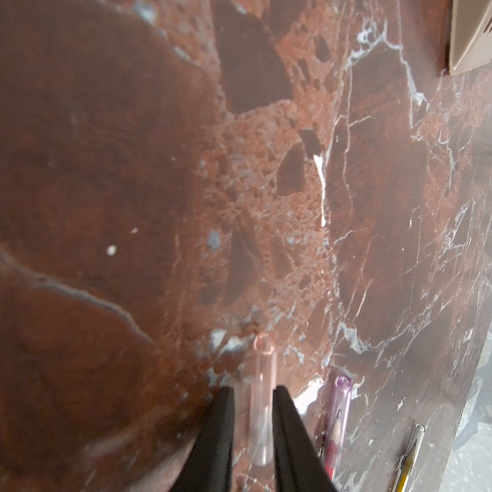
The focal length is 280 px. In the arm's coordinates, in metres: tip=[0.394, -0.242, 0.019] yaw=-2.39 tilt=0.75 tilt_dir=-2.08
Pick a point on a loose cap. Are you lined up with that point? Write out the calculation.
Loose cap: pixel (264, 365)
Going straight down, the gripper lands at: (239, 388)
Offset right in the image ≈ 0.010 m
Offset up in the image ≈ 0.006 m
Image right, in the arm's axes = (cos(yaw), sin(yaw)) = (cos(-2.39), sin(-2.39)) = (-0.731, -0.683)
Image up, in the arm's axes = (-sin(yaw), cos(yaw)) = (0.683, -0.731)
Move = offset right × image right + offset up × image up = 0.010 × (-0.731, -0.683) + 0.006 × (0.683, -0.731) = (-0.003, -0.011) m
Target = tip + move = (0.394, -0.242) + (-0.003, -0.011) = (0.391, -0.253) m
Distance to move = √((-0.003)² + (-0.011)²) = 0.011 m
Lined up (within 0.02 m)? 0.011 < 0.02, so yes
